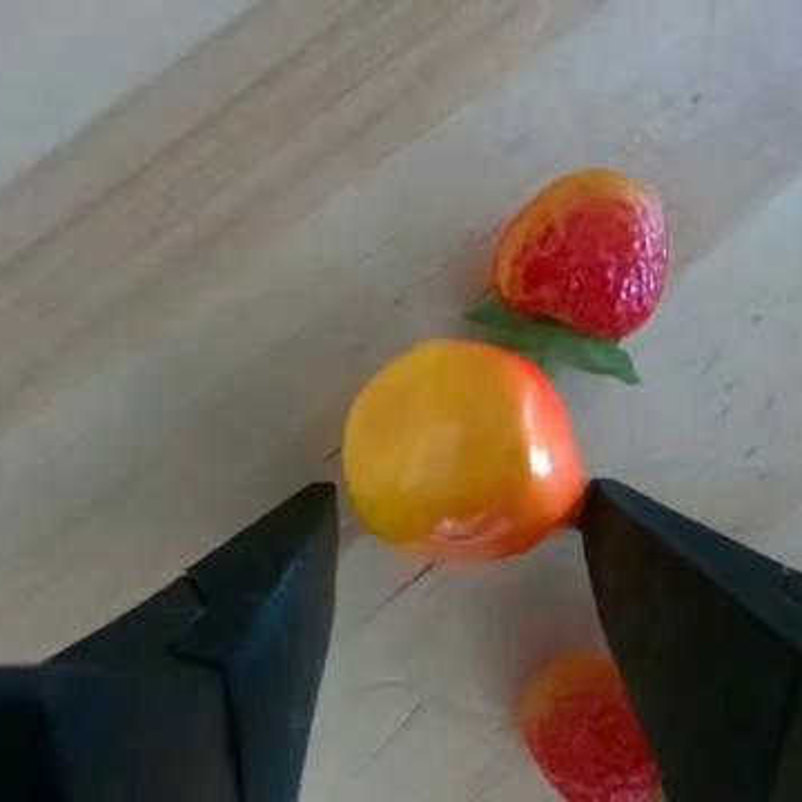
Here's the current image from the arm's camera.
From the middle of the image, which direction, right or left, should a sideways sweep go so that it meets the small strawberry at (584, 252) on its way to the border?
Answer: right
False or true: from the camera, it is false that the round orange-yellow fruit at (460, 448) is right of the small strawberry at (584, 252)?
Answer: true
